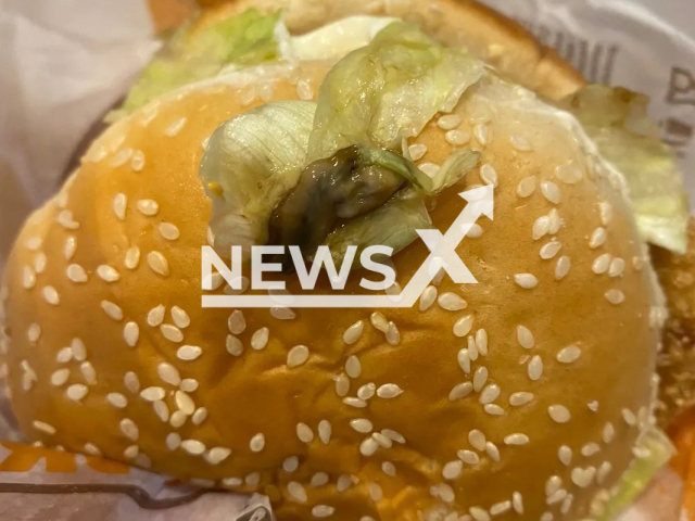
Seen from the camera, the green lettuce at (389,91) lies at a depth of 6.2 inches.
